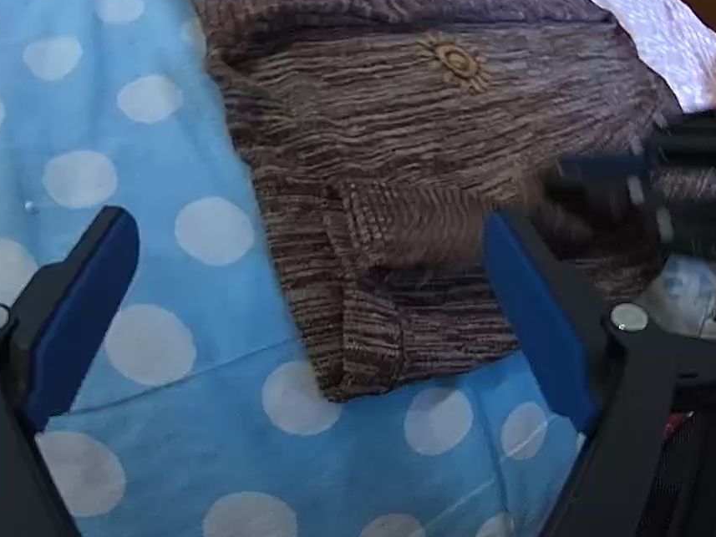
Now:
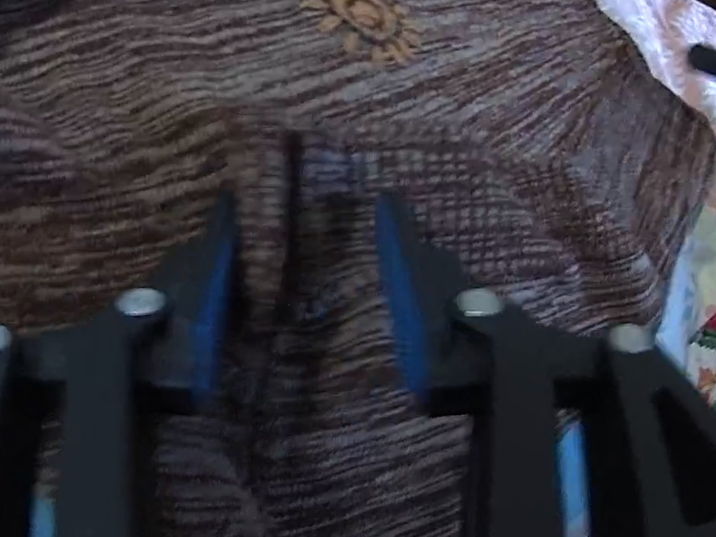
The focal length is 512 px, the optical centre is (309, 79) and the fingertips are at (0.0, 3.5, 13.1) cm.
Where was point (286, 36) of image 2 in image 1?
[409, 71]
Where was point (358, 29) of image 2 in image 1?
[452, 69]
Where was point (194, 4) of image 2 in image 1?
[357, 50]
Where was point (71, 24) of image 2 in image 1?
[291, 57]
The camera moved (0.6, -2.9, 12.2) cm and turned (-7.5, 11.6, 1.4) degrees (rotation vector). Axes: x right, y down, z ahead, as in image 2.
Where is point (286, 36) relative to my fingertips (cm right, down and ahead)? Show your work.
Match in image 1: (409, 71)
Lens distortion: small
Without the rotation = (409, 71) rotated by (7.5, -11.6, -1.4) degrees = (303, 3)
Shift in y = 3 - 36 = -33 px
Pixels from centre = 3 - 79 = -76 px
Depth = (focal length * move down - pixels from centre * move ahead) / shift = (512 * (-2.9) - (-76) * 12.2) / (-33) = (-1484.8 - (-927.2)) / (-33) = -557.6 / (-33) = 16.9 cm
Right of the camera = (x - centre x) * depth / focal length = (286 - 309) * 16.9 / 512 = -0.8 cm
Down from the camera = (y - centre y) * depth / focal length = (36 - 79) * 16.9 / 512 = -1.4 cm
From the fingertips = (right, down, depth) - fingertips = (-0.8, -1.4, 16.9) - (0.0, 3.5, 13.1) = (-0.8, -4.9, 3.8) cm
Is that point where the fingertips would close? no
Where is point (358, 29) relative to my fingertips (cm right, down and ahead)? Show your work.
Match in image 1: (452, 69)
Lens distortion: small
Without the rotation = (452, 69) rotated by (7.5, -11.6, -1.4) degrees = (345, 1)
Shift in y = 1 - 29 = -28 px
Pixels from centre = 1 - 79 = -78 px
Depth = (focal length * move down - pixels from centre * move ahead) / shift = (512 * (-2.9) - (-78) * 12.2) / (-28) = (-1484.8 - (-951.6)) / (-28) = -533.2 / (-28) = 19.0 cm
Right of the camera = (x - centre x) * depth / focal length = (358 - 309) * 19.0 / 512 = 1.8 cm
Down from the camera = (y - centre y) * depth / focal length = (29 - 79) * 19.0 / 512 = -1.9 cm
From the fingertips = (right, down, depth) - fingertips = (1.8, -1.9, 19.0) - (0.0, 3.5, 13.1) = (1.8, -5.4, 5.9) cm
Is that point where the fingertips would close? no
